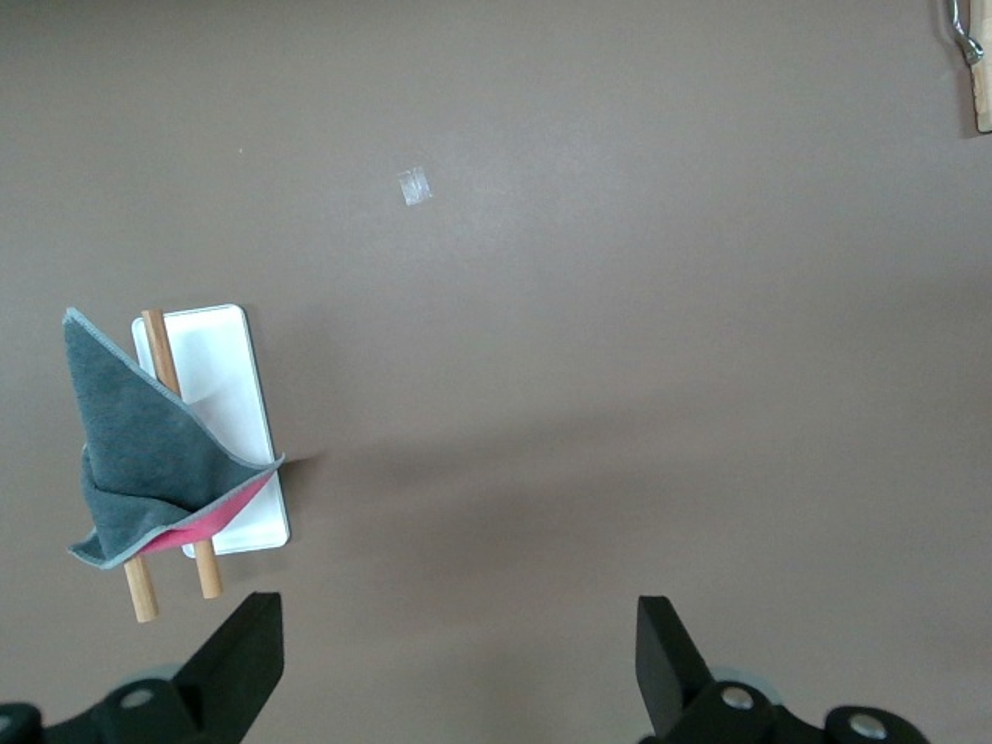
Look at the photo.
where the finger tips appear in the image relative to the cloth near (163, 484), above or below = below
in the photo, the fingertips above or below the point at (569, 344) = below
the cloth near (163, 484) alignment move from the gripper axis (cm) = 25.3 to the left and 4.6 down
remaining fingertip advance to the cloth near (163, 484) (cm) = 29.6
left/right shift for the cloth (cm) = 25.3 to the left
